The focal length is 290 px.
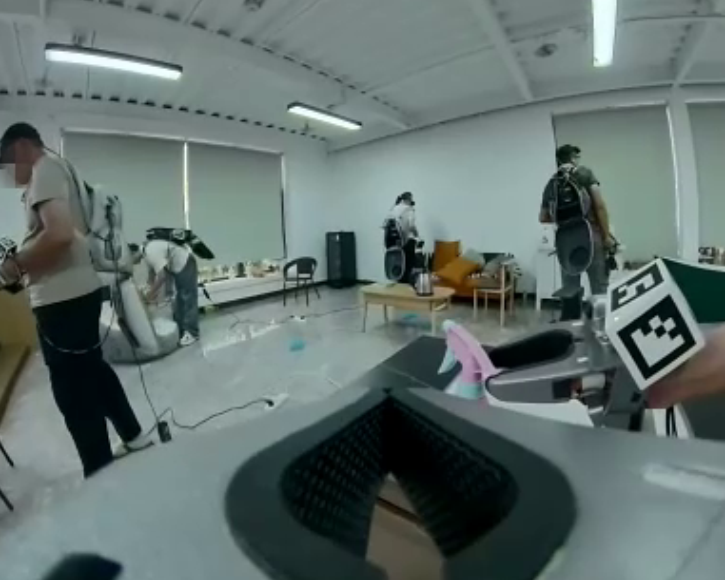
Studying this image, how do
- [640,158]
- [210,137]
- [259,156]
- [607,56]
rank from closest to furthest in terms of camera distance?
[607,56] → [640,158] → [210,137] → [259,156]

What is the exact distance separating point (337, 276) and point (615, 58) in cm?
532.2

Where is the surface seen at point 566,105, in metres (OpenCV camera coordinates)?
(2.796, -2.477, 2.902)

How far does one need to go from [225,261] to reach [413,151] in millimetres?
3656

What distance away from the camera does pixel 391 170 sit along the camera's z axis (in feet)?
15.452

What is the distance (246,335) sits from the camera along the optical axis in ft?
10.294

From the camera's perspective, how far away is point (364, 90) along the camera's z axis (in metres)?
3.229

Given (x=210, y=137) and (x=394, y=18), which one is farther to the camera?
(x=210, y=137)

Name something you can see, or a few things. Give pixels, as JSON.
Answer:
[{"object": "bottle", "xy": [467, 352]}]

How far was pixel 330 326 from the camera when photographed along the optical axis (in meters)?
3.388

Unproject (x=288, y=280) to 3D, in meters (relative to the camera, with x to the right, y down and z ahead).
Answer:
(-1.198, -0.142, 4.582)

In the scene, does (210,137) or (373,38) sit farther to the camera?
(210,137)

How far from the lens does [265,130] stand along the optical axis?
14.652ft

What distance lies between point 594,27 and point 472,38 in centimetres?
119.1

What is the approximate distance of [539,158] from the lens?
131.23 inches

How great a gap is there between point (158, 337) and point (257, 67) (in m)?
2.802

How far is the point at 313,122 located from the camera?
4435 millimetres

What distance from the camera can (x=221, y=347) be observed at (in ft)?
9.327
